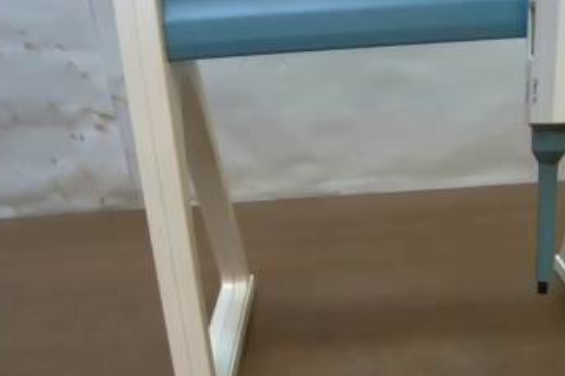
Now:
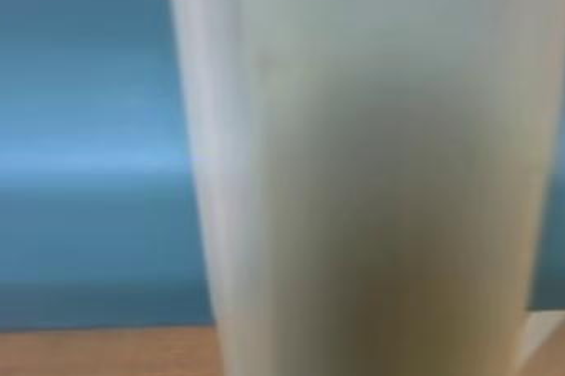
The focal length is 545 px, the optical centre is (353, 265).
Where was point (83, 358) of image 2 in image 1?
[324, 241]
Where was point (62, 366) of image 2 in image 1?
[312, 245]
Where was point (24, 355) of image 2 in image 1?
[287, 241]
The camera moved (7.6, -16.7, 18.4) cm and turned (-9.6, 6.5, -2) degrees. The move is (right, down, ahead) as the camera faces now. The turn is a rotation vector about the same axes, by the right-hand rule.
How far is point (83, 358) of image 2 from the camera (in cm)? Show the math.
Same point in image 1: (324, 241)
Lens distortion: small
With the camera's turn undone = (324, 241) rotated by (9.6, -6.5, 2) degrees = (262, 145)
Shift in y = 145 - 358 = -213 px
Pixels from centre = 145 - 265 = -120 px
Depth = (focal length · move down - pixels from centre · move ahead) / shift = (545 · (-16.7) - (-120) · 18.4) / (-213) = (-9101.5 - (-2208)) / (-213) = -6893.5 / (-213) = 32.4 cm
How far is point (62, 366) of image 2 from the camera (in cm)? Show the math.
Same point in image 1: (312, 245)
Lens distortion: small
With the camera's turn undone = (312, 245) rotated by (9.6, -6.5, 2) degrees = (250, 148)
Shift in y = 148 - 366 = -218 px
Pixels from centre = 148 - 265 = -117 px
Depth = (focal length · move down - pixels from centre · move ahead) / shift = (545 · (-16.7) - (-117) · 18.4) / (-218) = (-9101.5 - (-2152.8)) / (-218) = -6948.7 / (-218) = 31.9 cm
